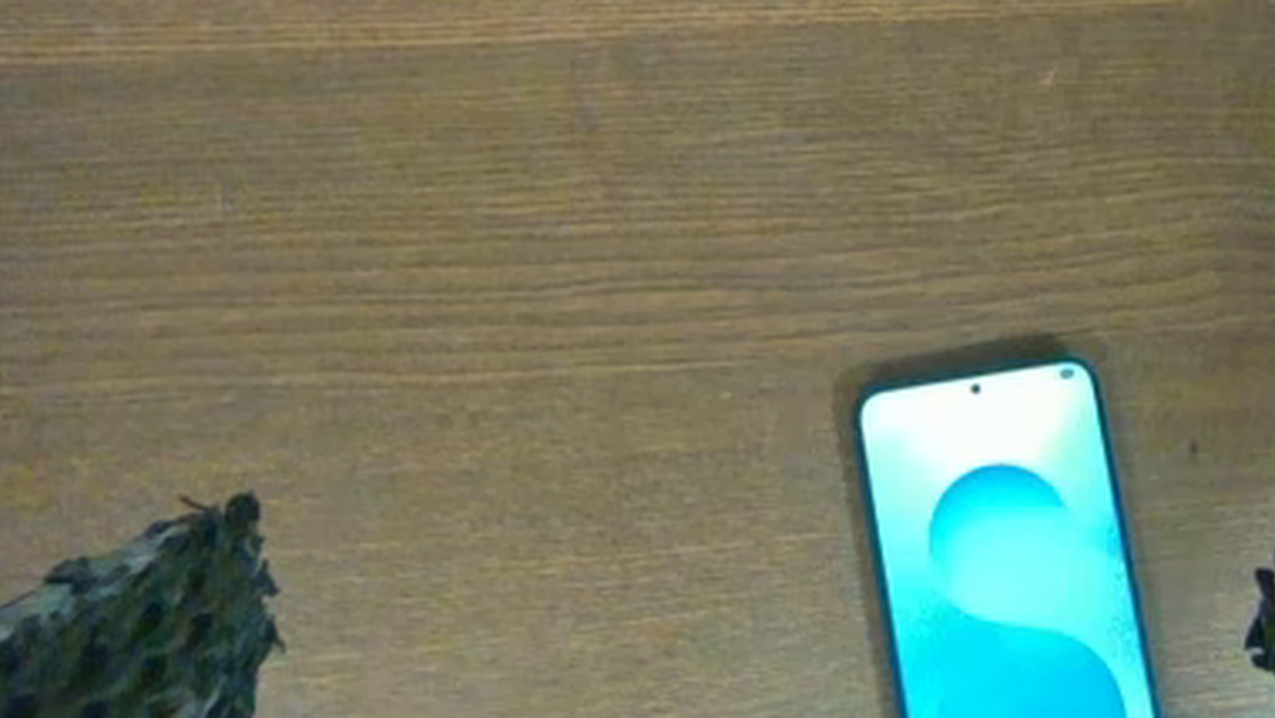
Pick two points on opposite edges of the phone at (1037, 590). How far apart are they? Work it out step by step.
Real size ≈ 7.3 cm
Edges: (890, 615), (1132, 575)
Apparent size = √((1132 − 890)² + (615 − 575)²) = 245 px
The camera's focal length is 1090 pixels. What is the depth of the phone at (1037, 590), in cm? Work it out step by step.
Distance = focal length × real size ÷ apparent size = 1090 × 7.3 ÷ 245 = 32.5 cm
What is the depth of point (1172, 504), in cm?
33.8
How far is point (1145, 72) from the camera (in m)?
0.36
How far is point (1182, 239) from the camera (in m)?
0.35
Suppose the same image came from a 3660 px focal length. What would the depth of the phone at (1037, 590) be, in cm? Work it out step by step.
Distance = focal length × real size ÷ apparent size = 3660 × 7.3 ÷ 245 = 109.1 cm
